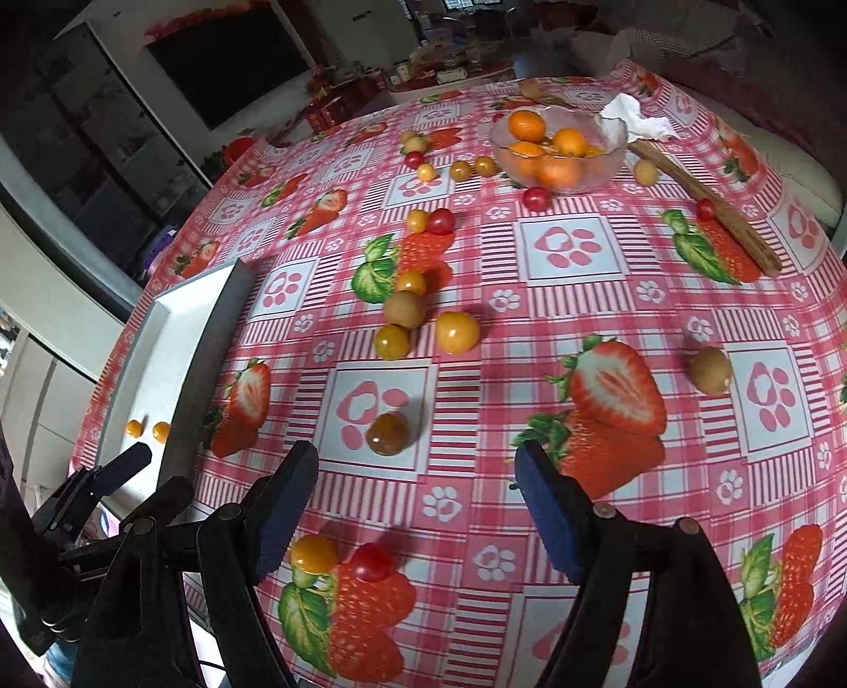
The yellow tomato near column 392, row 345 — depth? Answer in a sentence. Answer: The depth is 7.6 in.
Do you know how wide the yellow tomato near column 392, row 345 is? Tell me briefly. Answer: About 0.8 in.
